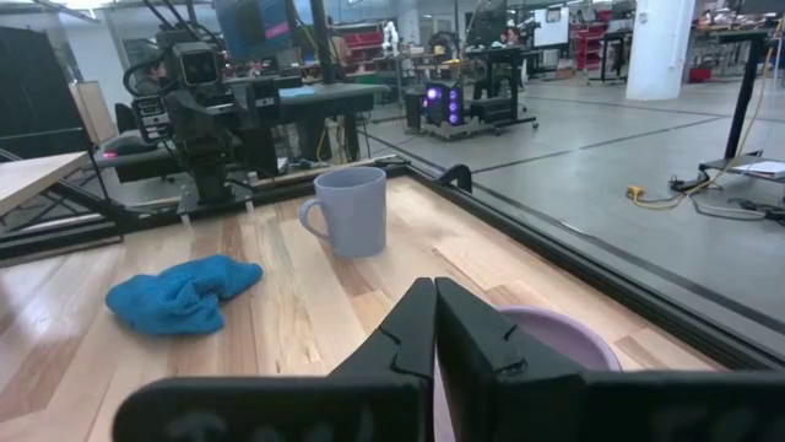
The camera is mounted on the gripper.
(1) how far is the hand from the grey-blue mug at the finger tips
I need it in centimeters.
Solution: 36.4 centimetres
